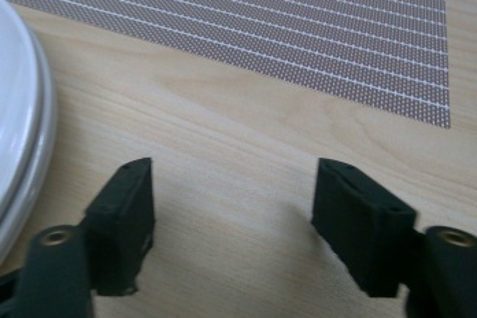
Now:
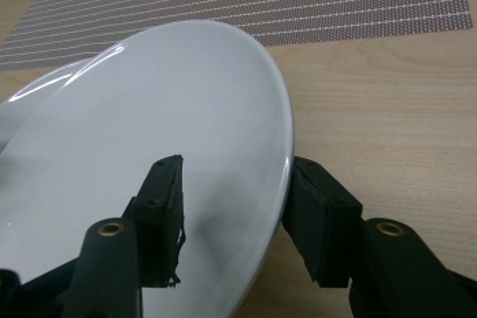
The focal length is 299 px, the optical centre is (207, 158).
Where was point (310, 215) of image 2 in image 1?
on the gripper
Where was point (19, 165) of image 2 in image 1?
out of view
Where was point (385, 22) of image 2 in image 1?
[362, 84]
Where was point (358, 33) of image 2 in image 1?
[329, 86]
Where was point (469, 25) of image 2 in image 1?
[447, 124]
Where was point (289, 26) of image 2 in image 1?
[251, 44]
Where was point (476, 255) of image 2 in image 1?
out of view
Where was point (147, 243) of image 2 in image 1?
on the gripper
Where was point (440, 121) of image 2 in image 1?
hidden
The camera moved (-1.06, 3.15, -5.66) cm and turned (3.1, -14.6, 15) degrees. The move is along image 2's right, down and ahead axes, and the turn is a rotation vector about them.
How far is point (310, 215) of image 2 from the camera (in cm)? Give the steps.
Same point in image 1: it moves with the camera, so can't triangulate
Depth by eye: about 7.6 cm
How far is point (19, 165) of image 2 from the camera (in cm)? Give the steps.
Same point in image 1: out of view, so can't triangulate
Depth by eye: about 19.0 cm
